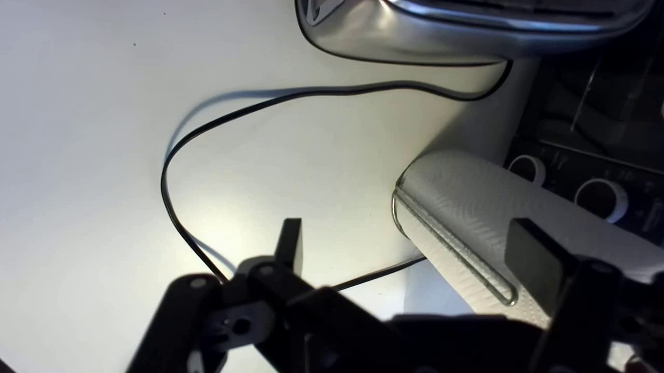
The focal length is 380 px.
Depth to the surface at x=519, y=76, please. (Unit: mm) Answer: About 449 millimeters.
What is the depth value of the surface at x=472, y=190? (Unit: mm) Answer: About 348 millimeters.
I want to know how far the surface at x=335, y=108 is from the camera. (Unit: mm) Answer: About 420 millimeters.
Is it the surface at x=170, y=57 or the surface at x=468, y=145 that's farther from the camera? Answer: The surface at x=468, y=145.
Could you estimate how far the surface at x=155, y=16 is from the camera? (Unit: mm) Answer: About 359 millimeters.
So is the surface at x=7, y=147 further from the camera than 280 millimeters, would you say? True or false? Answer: True.
